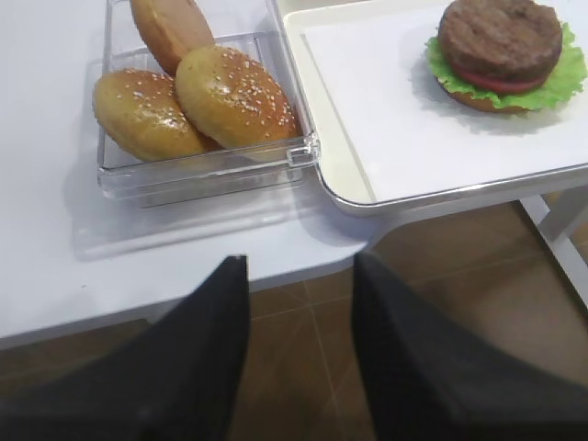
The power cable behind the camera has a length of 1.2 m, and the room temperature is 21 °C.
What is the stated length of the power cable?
1.2 m
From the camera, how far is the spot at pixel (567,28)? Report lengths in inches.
14.9
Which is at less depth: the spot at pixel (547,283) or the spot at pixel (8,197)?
spot at pixel (8,197)
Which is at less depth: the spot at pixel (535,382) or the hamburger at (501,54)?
spot at pixel (535,382)
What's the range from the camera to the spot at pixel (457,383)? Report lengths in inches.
2.4
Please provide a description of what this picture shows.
Two dark, blurred gripper fingers extend toward a white table holding a clear container of buns and a white board with a partly assembled burger.
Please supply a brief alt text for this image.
A robot gripper faces a table set with buns and an open burger.
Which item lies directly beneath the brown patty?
A red tomato slice
